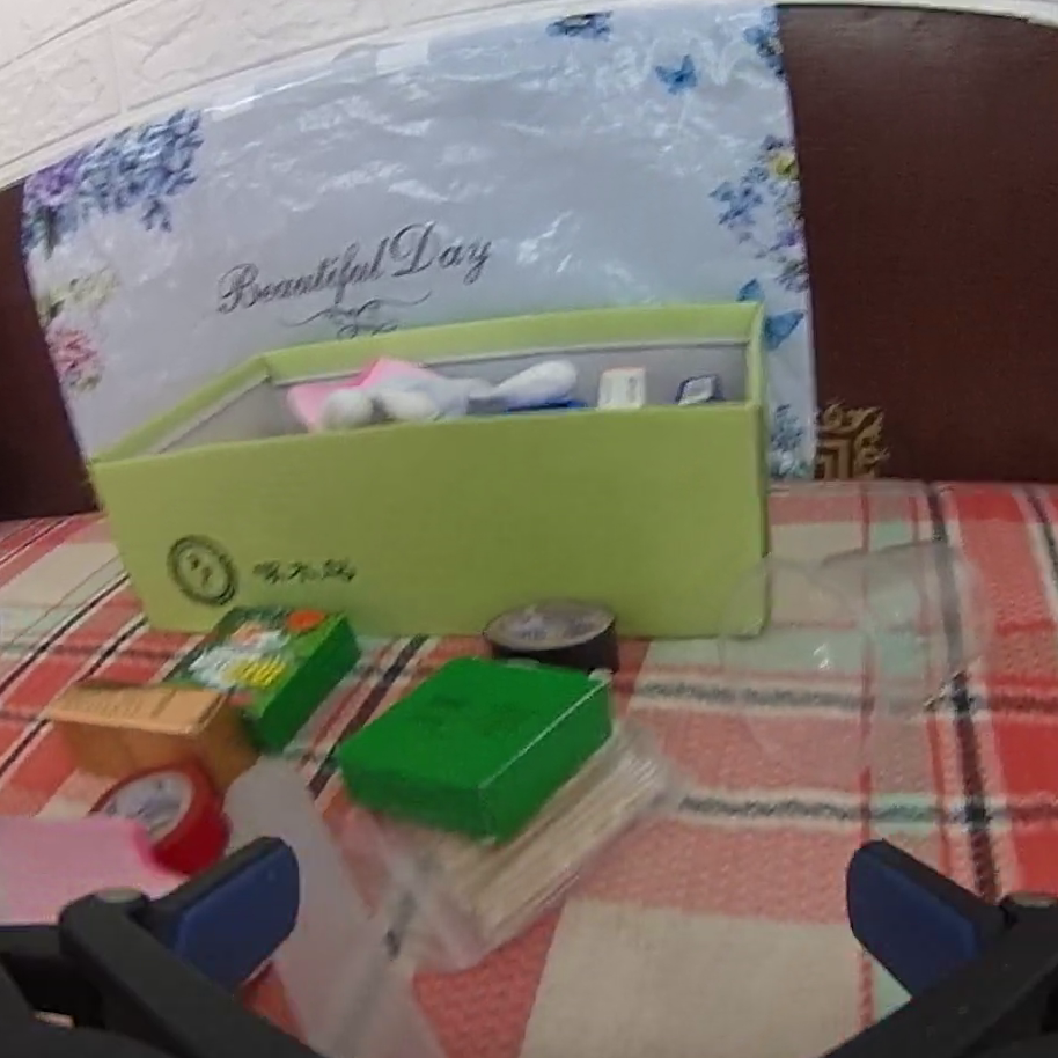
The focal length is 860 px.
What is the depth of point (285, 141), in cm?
39.5
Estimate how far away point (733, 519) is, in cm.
28.0
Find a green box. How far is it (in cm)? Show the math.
Pixel: (474, 750)
Edges: (394, 814), (578, 674)
Size in the image = √((578 − 394)² + (814 − 674)²) = 231 px
Actual size ≈ 6.9 cm
Depth = focal length × actual size ÷ size in the image = 860 × 6.9 ÷ 231 = 25.7 cm
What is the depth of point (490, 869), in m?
0.223
